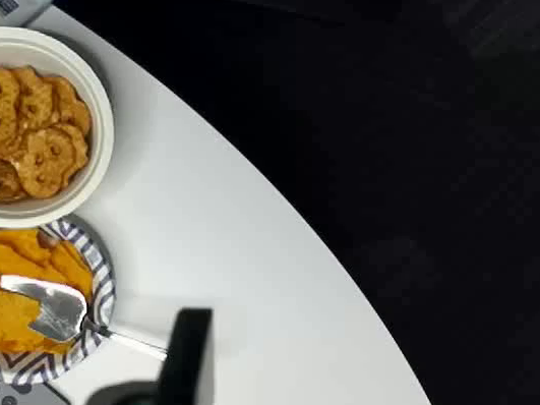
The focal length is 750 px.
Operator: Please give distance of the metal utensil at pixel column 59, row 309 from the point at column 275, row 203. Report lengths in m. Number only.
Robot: 0.21
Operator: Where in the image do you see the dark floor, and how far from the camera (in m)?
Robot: column 528, row 156, 1.54 m
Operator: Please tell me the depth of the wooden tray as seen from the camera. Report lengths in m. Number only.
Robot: not visible
